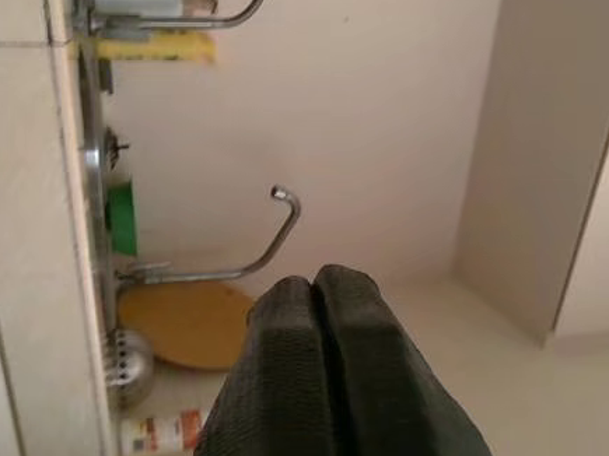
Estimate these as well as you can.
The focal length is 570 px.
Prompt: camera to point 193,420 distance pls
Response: 0.746 m.

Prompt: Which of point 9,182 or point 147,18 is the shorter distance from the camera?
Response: Point 9,182.

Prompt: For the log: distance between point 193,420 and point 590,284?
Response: 0.747 m.

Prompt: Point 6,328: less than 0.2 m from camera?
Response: No.

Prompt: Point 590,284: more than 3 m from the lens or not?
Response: No.

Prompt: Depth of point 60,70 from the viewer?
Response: 0.421 m.

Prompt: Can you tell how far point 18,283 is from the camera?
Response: 0.467 m.

